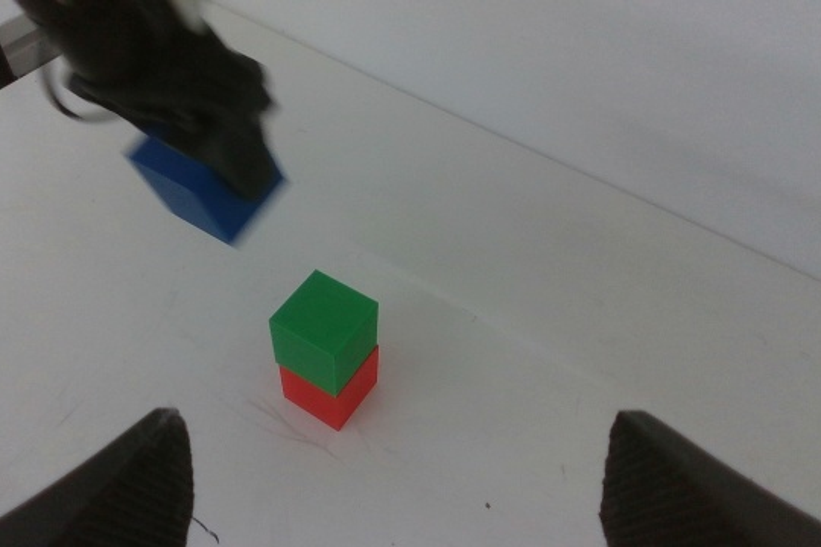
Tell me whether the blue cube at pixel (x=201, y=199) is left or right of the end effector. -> Left.
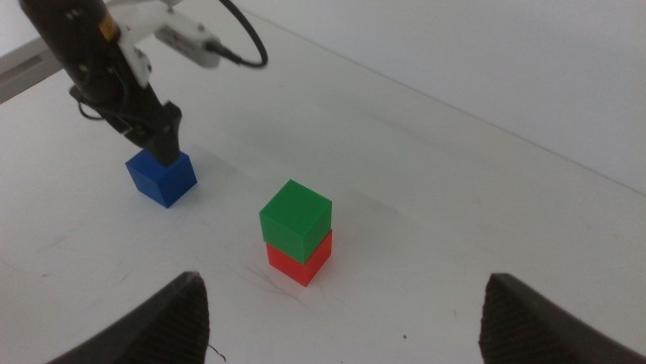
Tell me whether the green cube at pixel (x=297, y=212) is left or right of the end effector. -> Left.
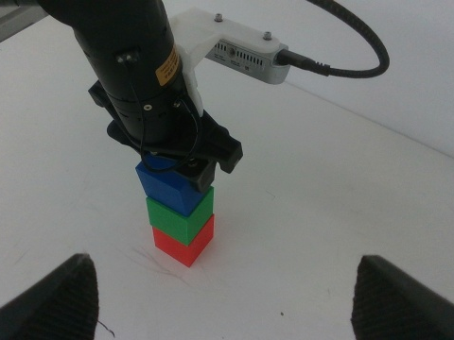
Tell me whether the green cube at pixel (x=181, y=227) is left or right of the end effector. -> Left.
